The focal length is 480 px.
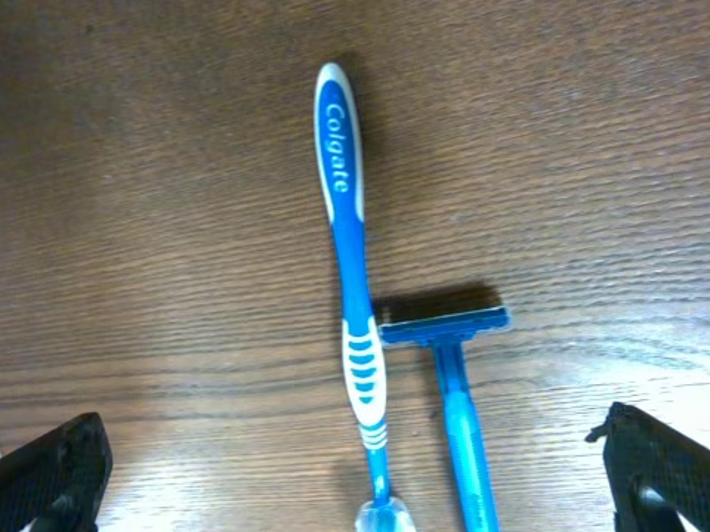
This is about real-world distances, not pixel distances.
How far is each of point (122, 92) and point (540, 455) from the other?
7.62 inches

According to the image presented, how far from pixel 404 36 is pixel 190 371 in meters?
0.14

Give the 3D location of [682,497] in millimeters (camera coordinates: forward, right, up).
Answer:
(69, 46, -33)

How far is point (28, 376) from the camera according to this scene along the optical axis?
0.20m

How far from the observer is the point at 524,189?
150 millimetres

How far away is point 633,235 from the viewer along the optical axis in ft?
0.49

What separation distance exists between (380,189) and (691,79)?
0.09 meters

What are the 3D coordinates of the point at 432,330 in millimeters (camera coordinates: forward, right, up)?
(154, 25, -20)

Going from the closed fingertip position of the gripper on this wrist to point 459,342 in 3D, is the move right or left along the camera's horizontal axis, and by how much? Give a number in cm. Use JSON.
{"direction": "right", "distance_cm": 3.7}

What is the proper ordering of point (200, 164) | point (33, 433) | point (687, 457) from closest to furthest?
point (687, 457)
point (200, 164)
point (33, 433)

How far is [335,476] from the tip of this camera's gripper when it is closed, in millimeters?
103

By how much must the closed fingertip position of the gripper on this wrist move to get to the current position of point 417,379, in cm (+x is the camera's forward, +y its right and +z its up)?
(7.6, 2.6, -0.6)

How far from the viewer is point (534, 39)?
13.9 centimetres

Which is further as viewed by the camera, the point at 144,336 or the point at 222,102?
the point at 144,336

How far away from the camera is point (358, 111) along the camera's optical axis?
0.15m

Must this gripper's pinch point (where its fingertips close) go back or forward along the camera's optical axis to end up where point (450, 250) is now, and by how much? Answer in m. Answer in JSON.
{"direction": "forward", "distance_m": 0.063}

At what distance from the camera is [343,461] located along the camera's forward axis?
18.4cm

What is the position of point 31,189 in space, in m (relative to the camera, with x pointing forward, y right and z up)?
(0.176, -0.123, 0.029)

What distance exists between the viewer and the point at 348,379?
161mm

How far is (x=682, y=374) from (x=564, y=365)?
0.04m

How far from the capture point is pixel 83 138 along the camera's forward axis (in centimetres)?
16.8

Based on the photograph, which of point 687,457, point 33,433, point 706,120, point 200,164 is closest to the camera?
point 687,457

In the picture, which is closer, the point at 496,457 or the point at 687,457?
the point at 687,457

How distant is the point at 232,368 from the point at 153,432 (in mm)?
49

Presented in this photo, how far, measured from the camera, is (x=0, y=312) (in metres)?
0.19

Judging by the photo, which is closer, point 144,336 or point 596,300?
point 596,300

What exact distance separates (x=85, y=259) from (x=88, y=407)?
65mm
